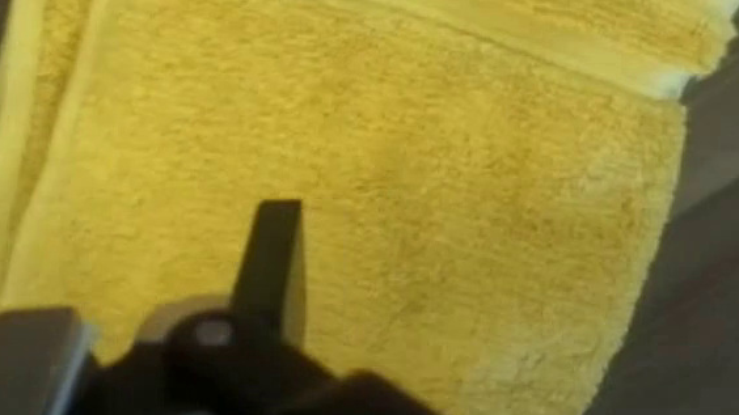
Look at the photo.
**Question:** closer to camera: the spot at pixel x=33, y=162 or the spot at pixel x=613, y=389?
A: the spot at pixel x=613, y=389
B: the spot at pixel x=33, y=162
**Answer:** B

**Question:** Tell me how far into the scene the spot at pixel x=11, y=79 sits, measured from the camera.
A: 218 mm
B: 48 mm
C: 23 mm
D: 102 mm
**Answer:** A

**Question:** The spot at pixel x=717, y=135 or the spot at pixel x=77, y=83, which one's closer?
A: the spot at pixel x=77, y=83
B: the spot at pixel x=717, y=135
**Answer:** A

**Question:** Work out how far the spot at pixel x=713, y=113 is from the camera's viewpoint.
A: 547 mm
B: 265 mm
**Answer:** B

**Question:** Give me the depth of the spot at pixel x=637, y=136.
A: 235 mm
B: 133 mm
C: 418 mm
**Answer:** A

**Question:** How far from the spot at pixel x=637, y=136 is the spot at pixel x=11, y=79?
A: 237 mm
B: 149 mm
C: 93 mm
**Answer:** B

